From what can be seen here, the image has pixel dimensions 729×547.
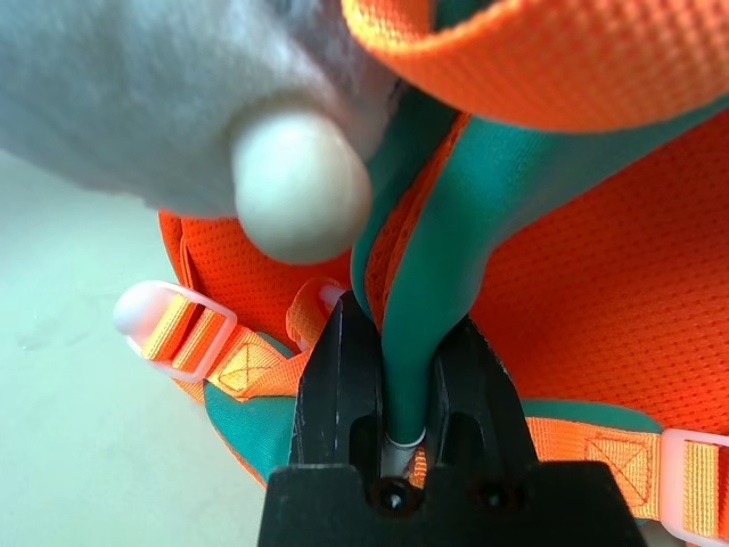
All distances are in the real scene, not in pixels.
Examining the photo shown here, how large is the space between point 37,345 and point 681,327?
25.7 cm

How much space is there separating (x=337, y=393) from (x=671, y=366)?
0.291 feet

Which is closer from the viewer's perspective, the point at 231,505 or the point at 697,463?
the point at 697,463

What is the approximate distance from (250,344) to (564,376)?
9.5 cm

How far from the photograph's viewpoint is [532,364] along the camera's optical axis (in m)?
0.123

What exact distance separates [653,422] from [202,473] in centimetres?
16.2

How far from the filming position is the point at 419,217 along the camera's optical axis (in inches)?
2.91

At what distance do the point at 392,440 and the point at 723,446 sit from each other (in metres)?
0.090

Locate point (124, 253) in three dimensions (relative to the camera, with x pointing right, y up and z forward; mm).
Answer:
(-132, 11, 255)

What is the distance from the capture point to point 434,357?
0.302 feet

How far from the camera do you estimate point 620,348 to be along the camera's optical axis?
4.51 inches

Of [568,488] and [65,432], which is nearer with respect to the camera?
[568,488]

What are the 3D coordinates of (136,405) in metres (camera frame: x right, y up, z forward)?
(-0.098, -0.059, 0.199)

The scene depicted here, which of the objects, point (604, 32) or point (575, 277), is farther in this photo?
point (575, 277)

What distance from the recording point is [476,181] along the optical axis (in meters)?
0.065

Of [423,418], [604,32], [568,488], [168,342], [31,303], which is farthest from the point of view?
[31,303]

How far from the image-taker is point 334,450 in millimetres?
72

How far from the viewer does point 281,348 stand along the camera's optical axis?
148 millimetres

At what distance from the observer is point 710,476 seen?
0.375ft

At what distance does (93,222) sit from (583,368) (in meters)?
0.271

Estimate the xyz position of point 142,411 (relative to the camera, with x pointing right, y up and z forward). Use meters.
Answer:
(-0.095, -0.062, 0.197)

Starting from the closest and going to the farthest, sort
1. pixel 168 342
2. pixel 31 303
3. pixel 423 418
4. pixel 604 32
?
pixel 604 32, pixel 423 418, pixel 168 342, pixel 31 303

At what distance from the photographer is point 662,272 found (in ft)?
0.339
